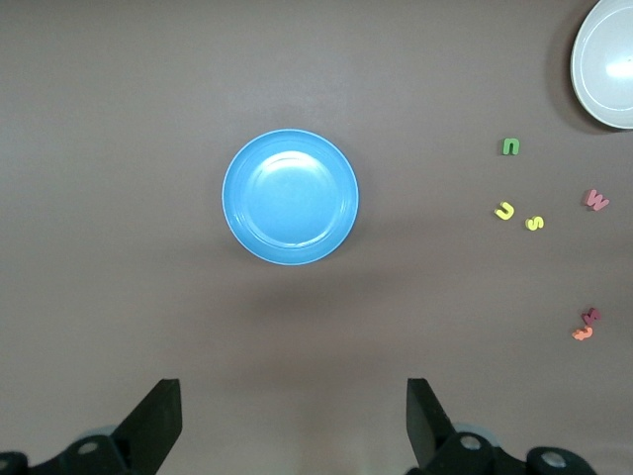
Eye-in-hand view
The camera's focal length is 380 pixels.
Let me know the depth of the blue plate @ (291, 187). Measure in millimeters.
571
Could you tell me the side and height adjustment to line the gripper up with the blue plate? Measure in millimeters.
33 to the left / 107 up
